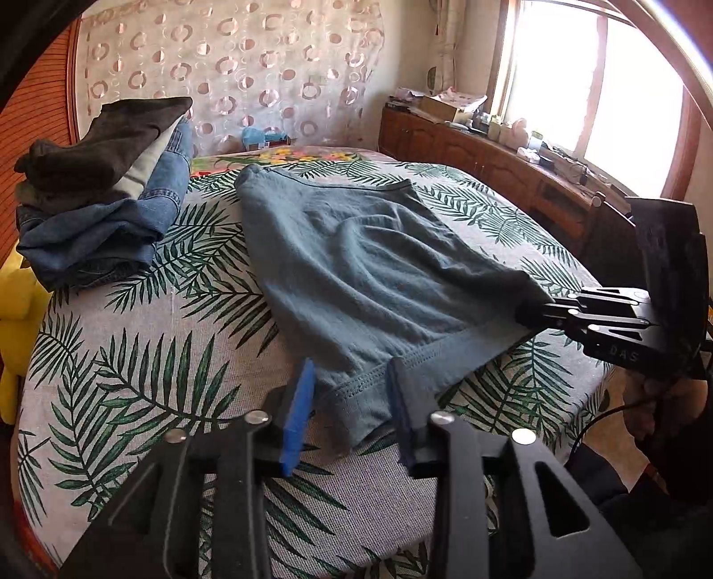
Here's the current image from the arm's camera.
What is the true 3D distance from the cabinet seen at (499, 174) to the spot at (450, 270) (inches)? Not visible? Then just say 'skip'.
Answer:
56.8 in
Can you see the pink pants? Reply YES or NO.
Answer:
NO
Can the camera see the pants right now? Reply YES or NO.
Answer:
YES
